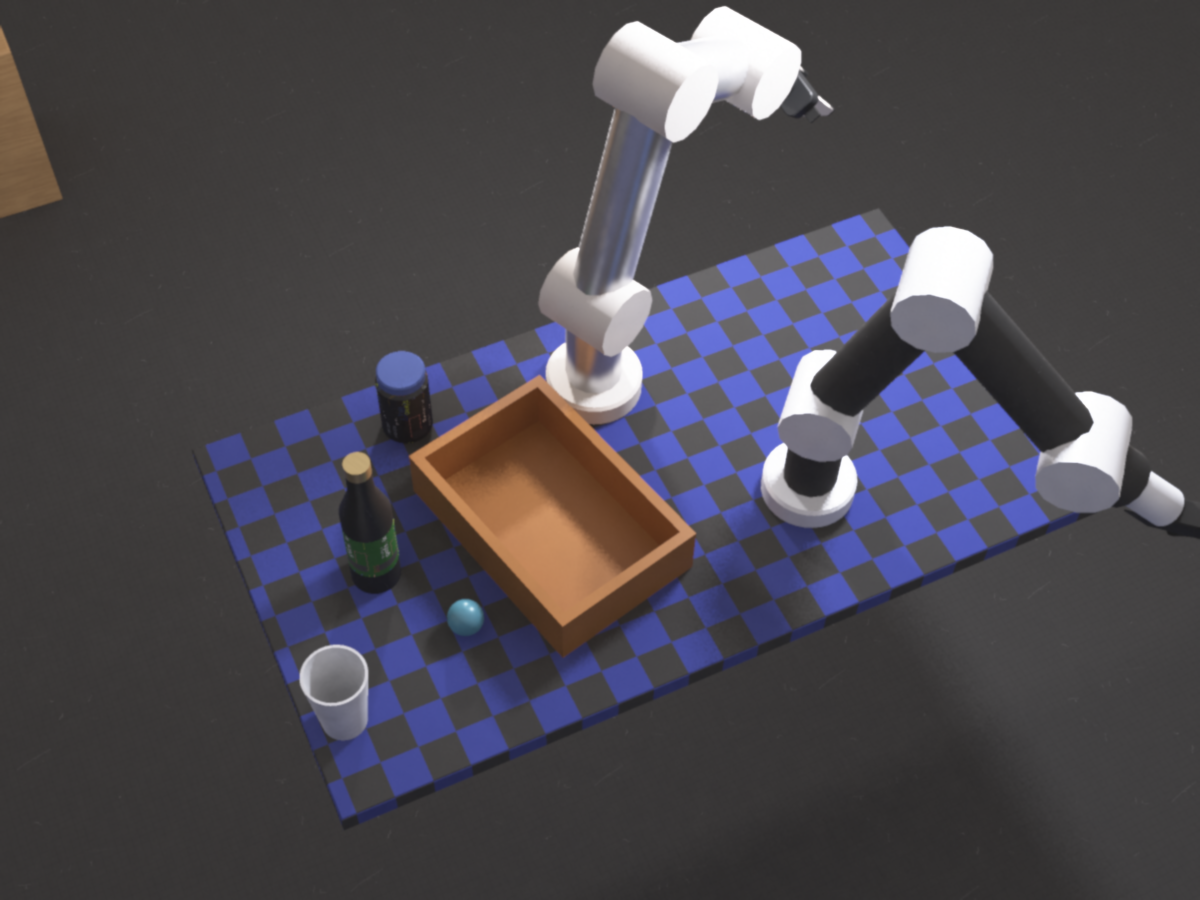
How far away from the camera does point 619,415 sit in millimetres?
2153

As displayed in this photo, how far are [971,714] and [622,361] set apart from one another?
0.912m

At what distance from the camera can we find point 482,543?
1.979 meters

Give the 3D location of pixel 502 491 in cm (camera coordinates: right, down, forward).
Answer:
(-12.1, 5.2, 209.2)

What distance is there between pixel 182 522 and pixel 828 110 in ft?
4.277

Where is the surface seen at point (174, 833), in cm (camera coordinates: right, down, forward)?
(-63.4, 57.2, 250.7)

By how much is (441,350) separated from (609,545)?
1.078 m

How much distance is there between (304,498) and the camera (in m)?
2.086

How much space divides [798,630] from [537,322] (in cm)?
122.8

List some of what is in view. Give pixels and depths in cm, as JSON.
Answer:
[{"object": "ball", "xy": [465, 617], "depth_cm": 194.6}, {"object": "cup", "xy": [335, 685], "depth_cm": 189.8}]

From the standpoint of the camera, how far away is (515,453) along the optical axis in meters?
2.126

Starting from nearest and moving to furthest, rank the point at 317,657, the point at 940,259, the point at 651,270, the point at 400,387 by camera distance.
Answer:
the point at 940,259 → the point at 317,657 → the point at 400,387 → the point at 651,270

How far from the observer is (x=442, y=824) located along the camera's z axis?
2521 mm

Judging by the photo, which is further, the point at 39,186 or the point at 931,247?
the point at 39,186

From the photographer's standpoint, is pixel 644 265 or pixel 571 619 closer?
pixel 571 619

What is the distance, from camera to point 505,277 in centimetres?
314.4

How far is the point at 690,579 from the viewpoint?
202.6 centimetres

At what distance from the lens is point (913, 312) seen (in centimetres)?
171.4
